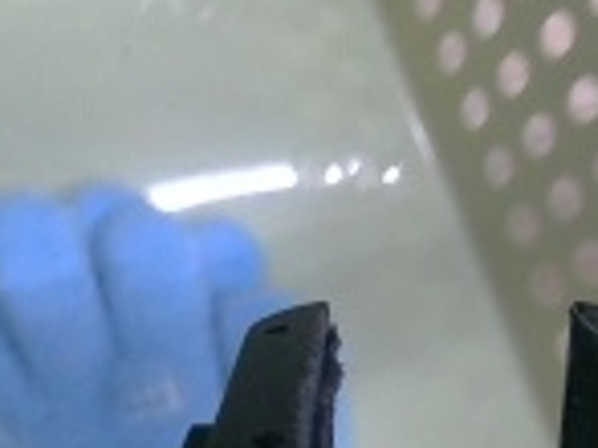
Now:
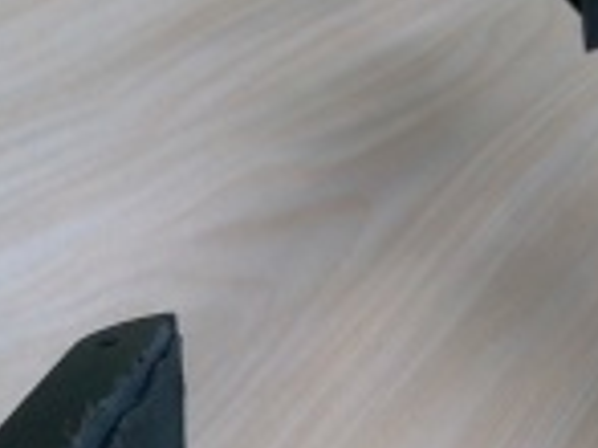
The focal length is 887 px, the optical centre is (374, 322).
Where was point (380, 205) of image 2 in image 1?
out of view
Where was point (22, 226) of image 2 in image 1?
out of view
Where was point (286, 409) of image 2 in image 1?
out of view
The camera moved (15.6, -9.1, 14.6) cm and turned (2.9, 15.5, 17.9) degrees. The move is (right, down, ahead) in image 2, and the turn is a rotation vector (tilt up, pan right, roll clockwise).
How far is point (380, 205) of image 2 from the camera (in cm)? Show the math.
Match in image 1: out of view, so can't triangulate
Depth ~ 29.7 cm
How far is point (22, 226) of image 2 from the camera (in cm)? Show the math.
Match in image 1: out of view, so can't triangulate
Depth ~ 22.4 cm
